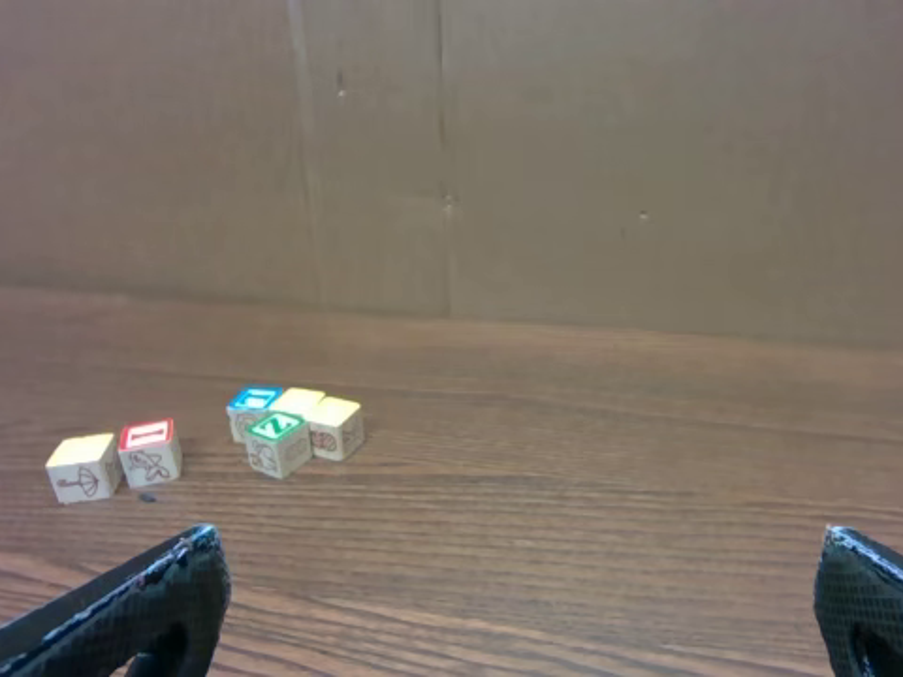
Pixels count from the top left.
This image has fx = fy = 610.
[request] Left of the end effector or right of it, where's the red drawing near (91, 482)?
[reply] Left
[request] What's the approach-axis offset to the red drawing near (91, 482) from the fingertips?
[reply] Roughly 23.5 centimeters
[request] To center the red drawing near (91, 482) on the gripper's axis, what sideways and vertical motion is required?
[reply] 27.0 centimeters to the left / 17.1 centimeters down
